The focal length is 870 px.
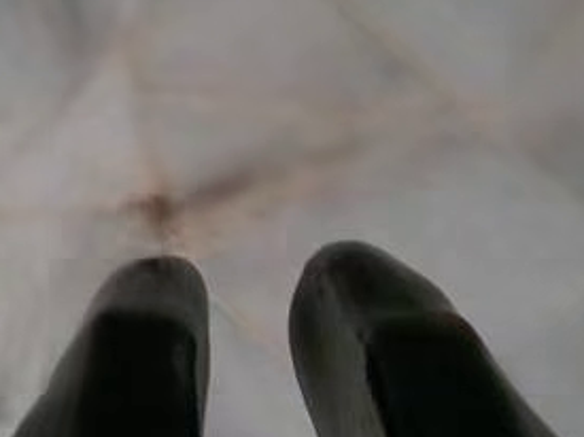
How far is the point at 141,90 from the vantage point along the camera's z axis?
0.769 metres

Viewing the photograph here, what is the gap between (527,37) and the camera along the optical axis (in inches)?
32.22

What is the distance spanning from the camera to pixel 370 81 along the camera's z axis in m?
0.782

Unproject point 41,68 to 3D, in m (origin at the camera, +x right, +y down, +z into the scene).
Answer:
(-0.232, -0.138, 0.775)

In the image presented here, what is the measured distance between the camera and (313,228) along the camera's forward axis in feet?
2.401

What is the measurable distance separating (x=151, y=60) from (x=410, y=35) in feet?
0.776

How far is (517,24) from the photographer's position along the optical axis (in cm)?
81.9

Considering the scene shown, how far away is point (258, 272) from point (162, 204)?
104 mm

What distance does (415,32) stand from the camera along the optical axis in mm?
802

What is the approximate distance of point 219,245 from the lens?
2.390ft

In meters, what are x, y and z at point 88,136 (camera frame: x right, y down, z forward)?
(-0.185, -0.074, 0.761)

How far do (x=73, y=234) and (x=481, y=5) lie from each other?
42.7 centimetres

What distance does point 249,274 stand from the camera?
0.720m

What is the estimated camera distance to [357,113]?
772 millimetres

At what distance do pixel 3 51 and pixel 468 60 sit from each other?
42.7 centimetres

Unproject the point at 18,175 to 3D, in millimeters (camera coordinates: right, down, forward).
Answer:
(-249, -40, 757)
